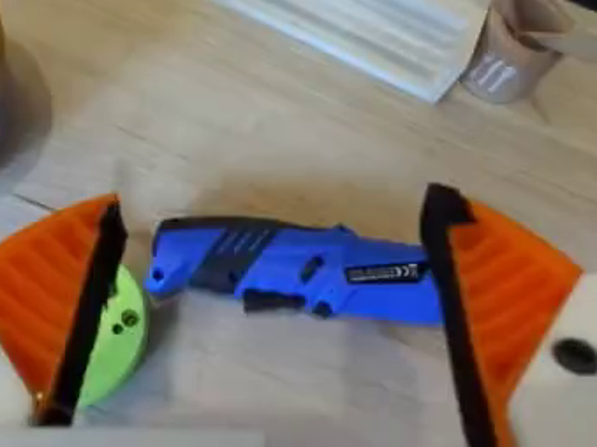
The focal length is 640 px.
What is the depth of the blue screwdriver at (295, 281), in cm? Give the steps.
True size ≈ 4.8 cm
Endpoints: (293, 310), (300, 228)
Apparent size = √((300 − 293)² + (310 − 228)²) = 82 px
Depth = focal length × true size / apparent size = 640 × 4.8 / 82 = 37.5 cm
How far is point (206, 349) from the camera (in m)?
0.372
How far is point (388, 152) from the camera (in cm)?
44.8
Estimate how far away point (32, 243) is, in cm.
15.4
